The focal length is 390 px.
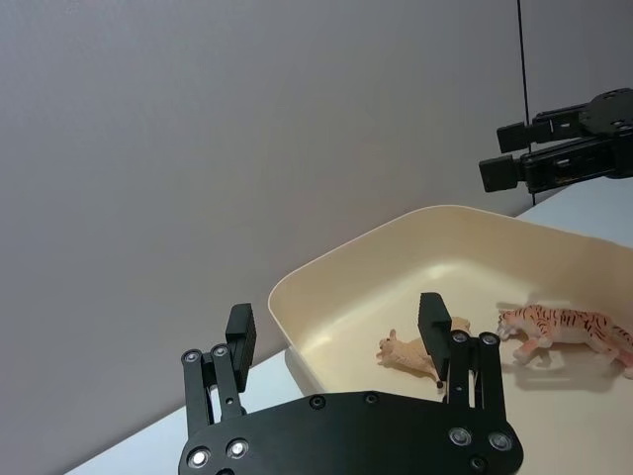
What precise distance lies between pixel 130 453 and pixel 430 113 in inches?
17.48

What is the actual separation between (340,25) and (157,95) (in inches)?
6.94

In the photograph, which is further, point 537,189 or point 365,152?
point 365,152

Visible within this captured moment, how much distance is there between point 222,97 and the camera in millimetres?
321

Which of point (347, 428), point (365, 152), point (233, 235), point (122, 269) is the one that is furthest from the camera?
point (365, 152)

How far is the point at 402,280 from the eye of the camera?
1.456 ft

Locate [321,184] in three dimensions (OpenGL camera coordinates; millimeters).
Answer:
(6, 55, -390)

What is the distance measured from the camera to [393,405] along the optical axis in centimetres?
11.6

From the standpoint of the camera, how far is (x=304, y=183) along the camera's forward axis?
0.380 metres

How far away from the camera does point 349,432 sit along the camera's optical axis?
10.9cm

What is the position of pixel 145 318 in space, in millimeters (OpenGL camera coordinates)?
(-150, -70, -343)

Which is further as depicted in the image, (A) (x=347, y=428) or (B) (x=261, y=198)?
(B) (x=261, y=198)

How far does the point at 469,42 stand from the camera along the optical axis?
430mm

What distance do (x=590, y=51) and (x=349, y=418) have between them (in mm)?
646

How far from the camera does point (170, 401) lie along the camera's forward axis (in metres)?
0.376

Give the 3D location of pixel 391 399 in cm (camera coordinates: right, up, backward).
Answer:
(2.3, -4.9, -11.8)

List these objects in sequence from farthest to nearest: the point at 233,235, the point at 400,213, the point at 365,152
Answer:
the point at 400,213, the point at 365,152, the point at 233,235

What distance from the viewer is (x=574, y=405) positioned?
0.895ft

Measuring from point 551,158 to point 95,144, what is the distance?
0.301 metres

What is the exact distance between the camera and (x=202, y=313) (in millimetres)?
367

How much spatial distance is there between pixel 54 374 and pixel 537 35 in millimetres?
634

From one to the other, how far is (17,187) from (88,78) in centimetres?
9.2

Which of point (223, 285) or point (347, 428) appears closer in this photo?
point (347, 428)
